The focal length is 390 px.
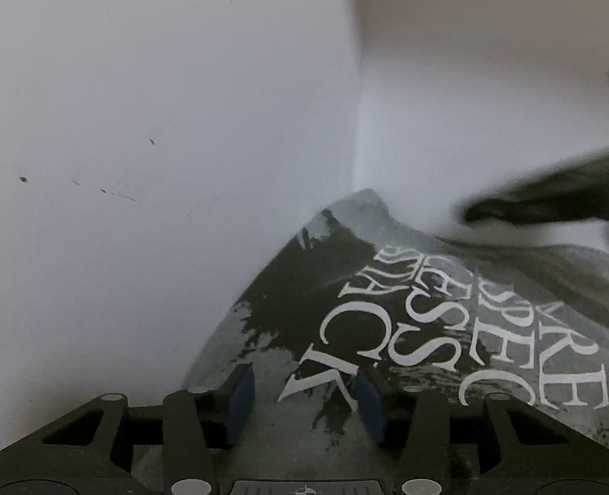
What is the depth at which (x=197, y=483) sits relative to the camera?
0.202ft

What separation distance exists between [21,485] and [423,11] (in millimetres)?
398

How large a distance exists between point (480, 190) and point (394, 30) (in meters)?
0.169

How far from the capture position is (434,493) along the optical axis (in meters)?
0.058

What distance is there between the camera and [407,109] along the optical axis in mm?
338

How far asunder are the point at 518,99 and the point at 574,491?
34.0cm

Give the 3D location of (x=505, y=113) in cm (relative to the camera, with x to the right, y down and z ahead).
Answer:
(18.0, -12.5, 30.8)

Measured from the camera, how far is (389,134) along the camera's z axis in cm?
35.0

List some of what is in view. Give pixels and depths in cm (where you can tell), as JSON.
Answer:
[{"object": "white table", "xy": [87, 182]}, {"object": "white wall", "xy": [507, 24], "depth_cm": 28.1}, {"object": "grey T-shirt", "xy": [428, 318]}]

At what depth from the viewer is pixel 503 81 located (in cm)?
30.0

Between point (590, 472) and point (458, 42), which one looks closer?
point (590, 472)

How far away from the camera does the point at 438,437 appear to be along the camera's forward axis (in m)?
0.076

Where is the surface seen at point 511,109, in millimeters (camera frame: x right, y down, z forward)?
(185, -128, 305)

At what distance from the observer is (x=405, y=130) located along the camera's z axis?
34.5 cm

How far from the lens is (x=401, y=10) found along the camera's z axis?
0.307 m

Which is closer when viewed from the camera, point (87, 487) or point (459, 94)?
point (87, 487)

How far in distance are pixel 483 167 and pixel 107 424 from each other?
1.149 ft
